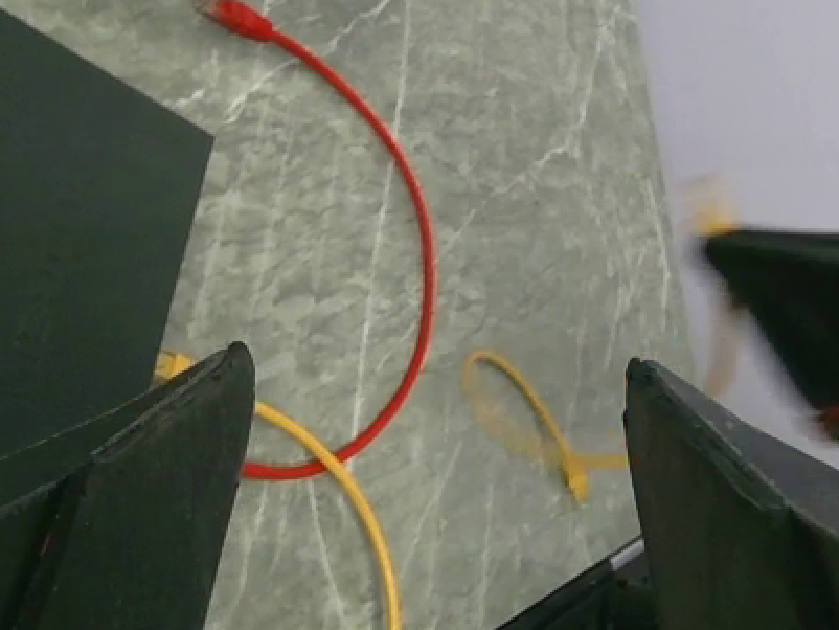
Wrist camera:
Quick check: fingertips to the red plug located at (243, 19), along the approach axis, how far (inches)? 10.8 in.
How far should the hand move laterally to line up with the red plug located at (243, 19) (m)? 0.110 m to the left.
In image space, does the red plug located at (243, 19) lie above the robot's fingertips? Yes.
